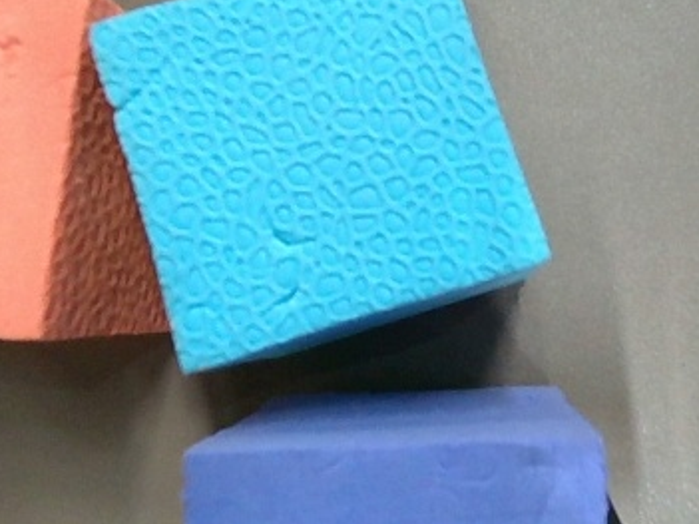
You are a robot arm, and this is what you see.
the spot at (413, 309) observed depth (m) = 0.133
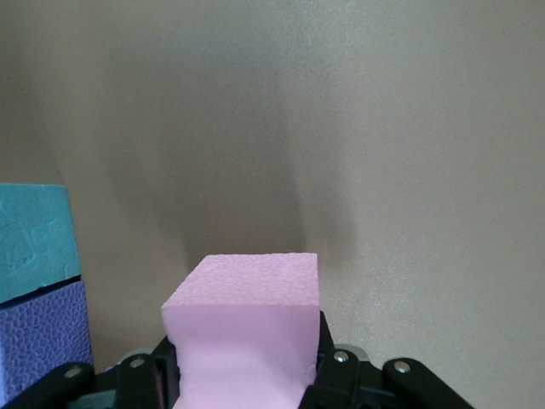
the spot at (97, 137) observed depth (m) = 0.209
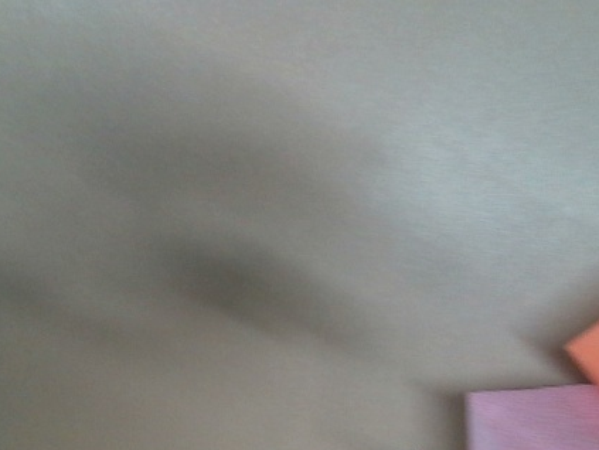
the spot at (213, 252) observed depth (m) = 0.269
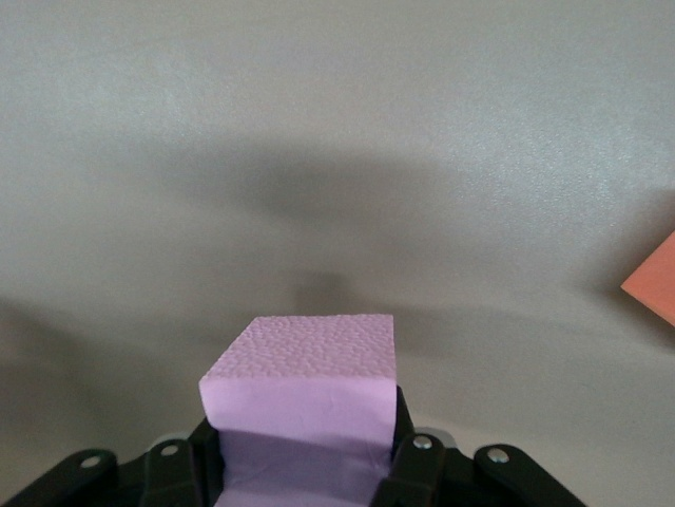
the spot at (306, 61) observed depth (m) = 0.225
